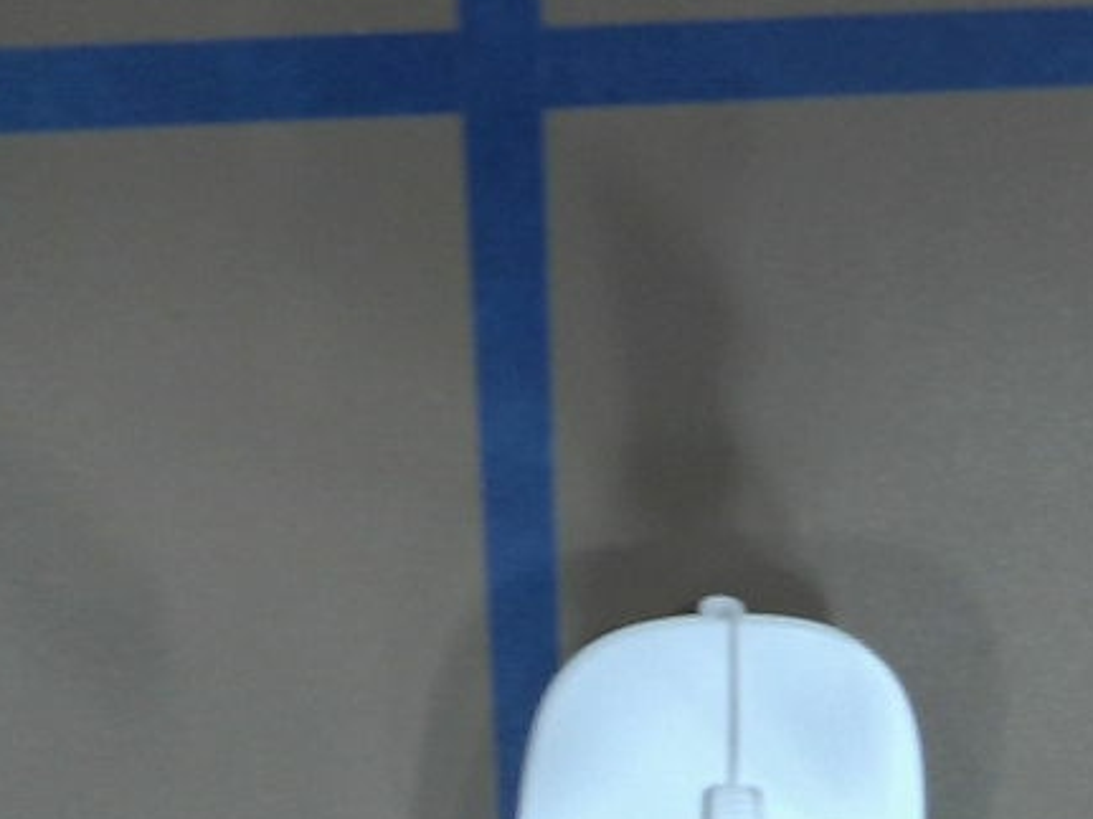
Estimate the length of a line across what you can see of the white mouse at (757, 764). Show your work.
Actual size ~ 5.5 cm
Edges: (526, 764), (921, 764)
Size in pixels = 921 - 526 = 395 px
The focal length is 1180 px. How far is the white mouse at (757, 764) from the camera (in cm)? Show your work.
Distance from the camera = focal length * actual size / size in pixels = 1180 * 5.5 / 395 = 16.4 cm
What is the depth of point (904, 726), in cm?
16.3
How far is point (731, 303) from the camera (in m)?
0.16
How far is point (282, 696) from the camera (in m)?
0.17
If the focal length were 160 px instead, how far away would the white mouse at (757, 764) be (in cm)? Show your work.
Distance from the camera = focal length * actual size / size in pixels = 160 * 5.5 / 395 = 2.2 cm
